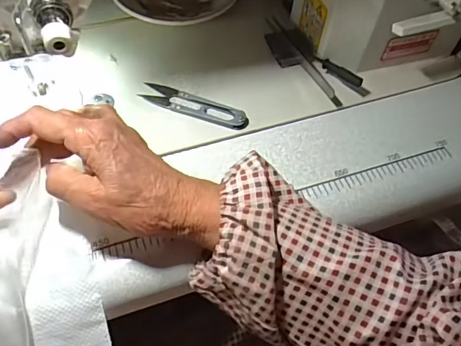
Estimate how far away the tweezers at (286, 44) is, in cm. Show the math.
Edge pixels: (266, 19), (342, 104)
Actual span across the view ≈ 11.4 cm
Apparent span = √((342 - 266)² + (104 - 19)²) = 114 px
Focal length ≈ 450 px
Distance = focal length · actual span / apparent span = 450 · 11.4 / 114 = 45.0 cm
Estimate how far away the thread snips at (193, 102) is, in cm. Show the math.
Edge pixels: (138, 94), (244, 128)
Actual span across the view ≈ 10.2 cm
Apparent span = √((244 - 138)² + (128 - 94)²) = 111 px
Distance = focal length · actual span / apparent span = 450 · 10.2 / 111 = 41.4 cm
